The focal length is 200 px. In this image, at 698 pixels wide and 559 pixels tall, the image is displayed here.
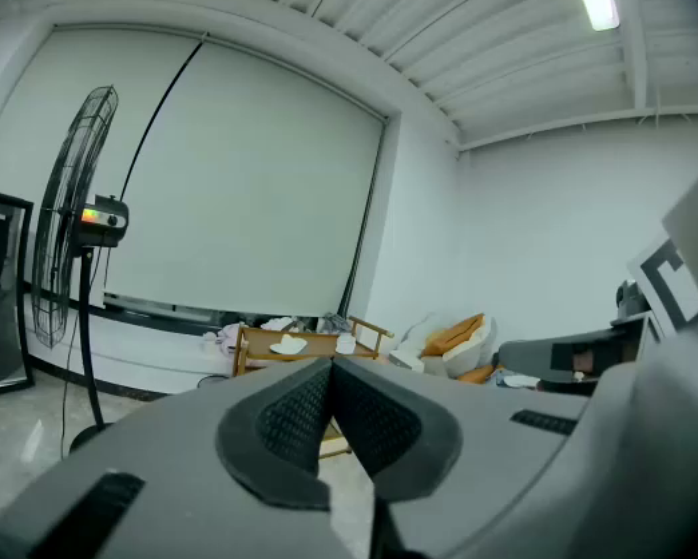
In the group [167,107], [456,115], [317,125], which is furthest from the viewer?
[456,115]

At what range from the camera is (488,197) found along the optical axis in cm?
175.3

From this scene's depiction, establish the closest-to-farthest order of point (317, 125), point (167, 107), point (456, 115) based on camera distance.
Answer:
point (167, 107) < point (317, 125) < point (456, 115)

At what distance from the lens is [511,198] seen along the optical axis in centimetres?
158.0

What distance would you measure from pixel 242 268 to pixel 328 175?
3.002 ft

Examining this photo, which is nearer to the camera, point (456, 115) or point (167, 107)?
point (167, 107)

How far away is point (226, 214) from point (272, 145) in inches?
22.34

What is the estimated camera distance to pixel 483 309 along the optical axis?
5.748 ft

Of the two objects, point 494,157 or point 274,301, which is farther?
point 494,157

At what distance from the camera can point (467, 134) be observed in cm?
173.5

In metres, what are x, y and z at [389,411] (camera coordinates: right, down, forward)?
(0.016, 0.051, 0.071)

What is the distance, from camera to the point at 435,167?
5.678 feet

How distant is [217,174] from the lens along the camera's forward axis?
97.0cm

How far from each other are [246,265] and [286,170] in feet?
2.30

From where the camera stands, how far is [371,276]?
4.971ft

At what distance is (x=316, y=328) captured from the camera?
1.71 m

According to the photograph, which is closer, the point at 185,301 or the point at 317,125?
the point at 185,301

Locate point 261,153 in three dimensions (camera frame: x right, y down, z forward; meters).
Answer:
(-0.563, -0.826, 1.090)

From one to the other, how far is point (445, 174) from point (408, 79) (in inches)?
39.37

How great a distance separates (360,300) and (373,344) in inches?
14.56

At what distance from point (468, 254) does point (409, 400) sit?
221.1 cm

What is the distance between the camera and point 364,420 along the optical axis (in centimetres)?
8.4

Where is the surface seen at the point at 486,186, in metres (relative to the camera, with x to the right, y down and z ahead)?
(1.440, -0.924, 1.770)
